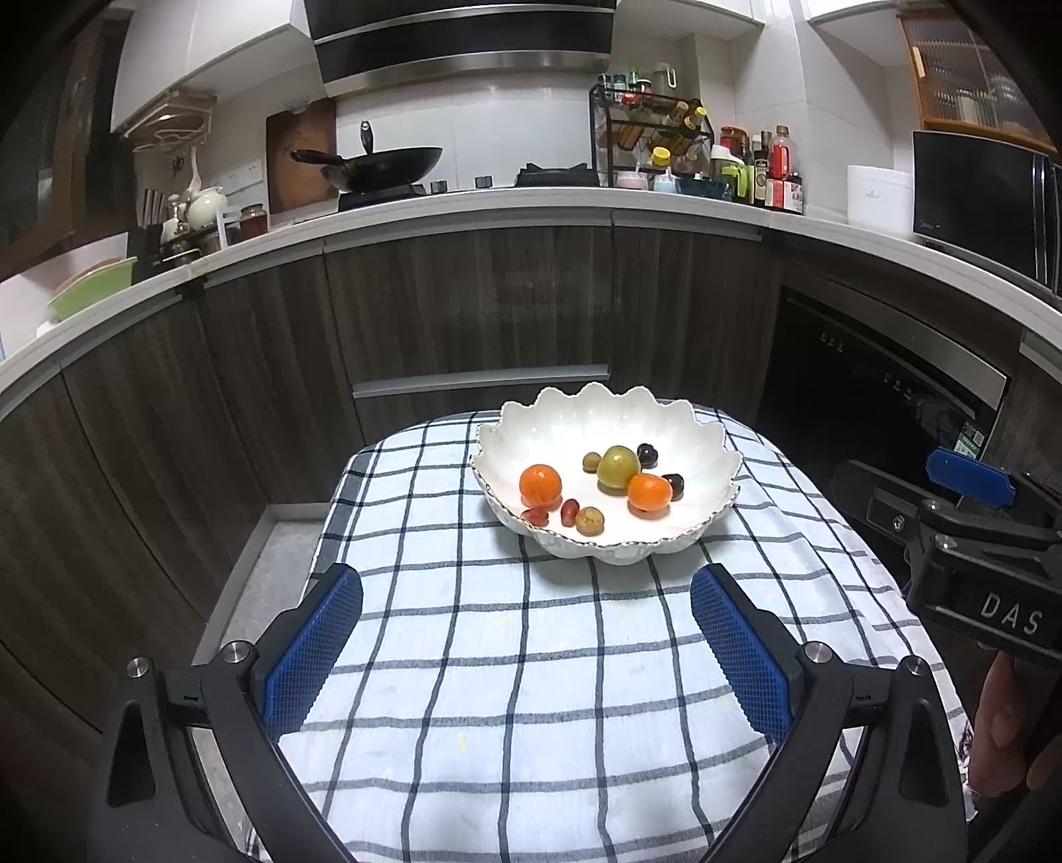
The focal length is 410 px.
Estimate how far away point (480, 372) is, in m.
0.865
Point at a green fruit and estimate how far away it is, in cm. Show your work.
Position in the image: (617, 465)
Endpoints: (603, 485), (631, 450)
Size in pixels = sqrt((631 - 603)^2 + (485 - 450)^2) = 45 px
True size ≈ 4.8 cm
Depth = focal length * true size / size in pixels = 410 * 4.8 / 45 = 43.7 cm
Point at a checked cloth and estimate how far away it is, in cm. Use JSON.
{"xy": [514, 702], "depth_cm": 25.5}
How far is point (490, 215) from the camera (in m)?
0.681
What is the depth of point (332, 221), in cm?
63.2
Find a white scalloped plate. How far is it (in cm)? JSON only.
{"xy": [555, 429], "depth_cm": 51.1}
